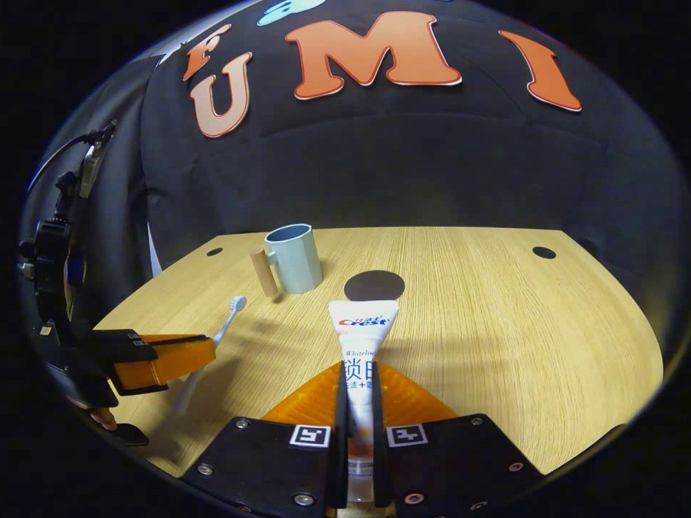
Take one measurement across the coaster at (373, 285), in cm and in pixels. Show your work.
True size ≈ 9.1 cm
Edges: (344, 286), (404, 284)
Size in pixels = √((404 - 344)² + (286 - 284)²) = 60 px
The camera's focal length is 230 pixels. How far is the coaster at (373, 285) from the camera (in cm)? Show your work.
Distance from the camera = focal length × true size / size in pixels = 230 × 9.1 / 60 = 34.9 cm
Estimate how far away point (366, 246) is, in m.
0.468
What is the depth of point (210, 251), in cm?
57.2
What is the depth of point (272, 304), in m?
0.325
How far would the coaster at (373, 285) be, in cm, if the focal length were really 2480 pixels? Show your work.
Distance from the camera = focal length × true size / size in pixels = 2480 × 9.1 / 60 = 376.1 cm
